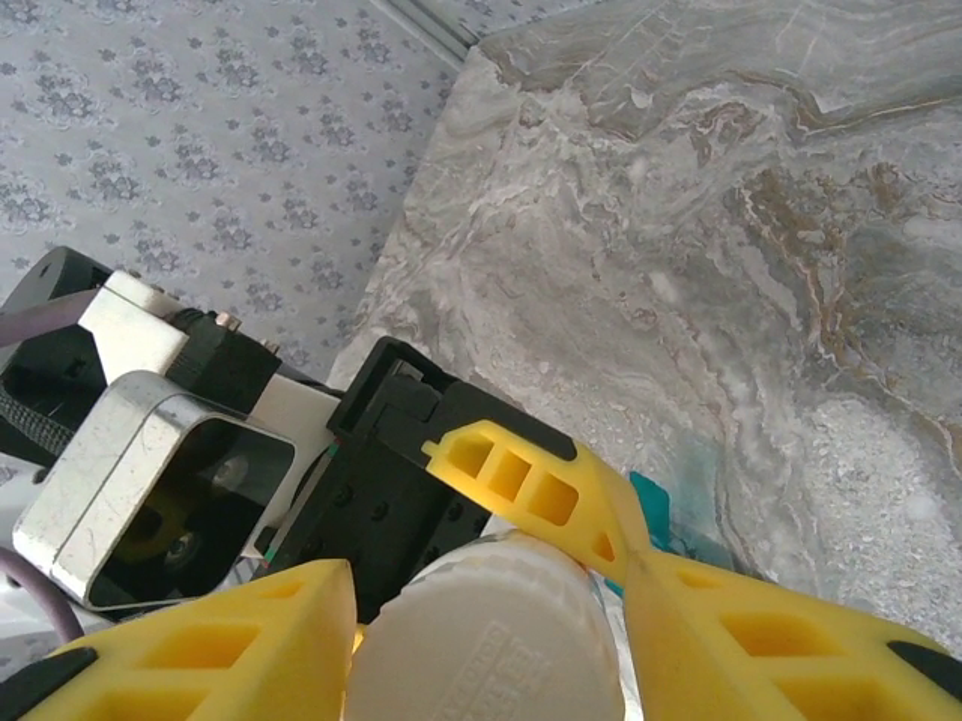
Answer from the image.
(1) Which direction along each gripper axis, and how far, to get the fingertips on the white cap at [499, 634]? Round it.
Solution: 0.00 meters right, 0.00 meters down, 0.01 meters back.
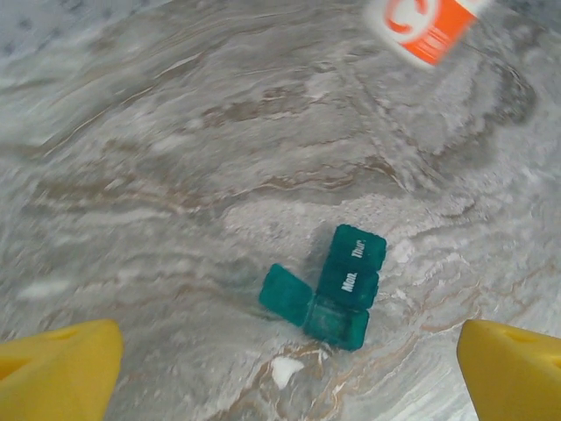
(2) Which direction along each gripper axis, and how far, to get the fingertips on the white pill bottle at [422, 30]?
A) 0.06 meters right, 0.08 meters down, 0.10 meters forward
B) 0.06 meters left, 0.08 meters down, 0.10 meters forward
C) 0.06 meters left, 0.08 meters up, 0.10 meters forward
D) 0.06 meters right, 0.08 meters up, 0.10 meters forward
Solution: D
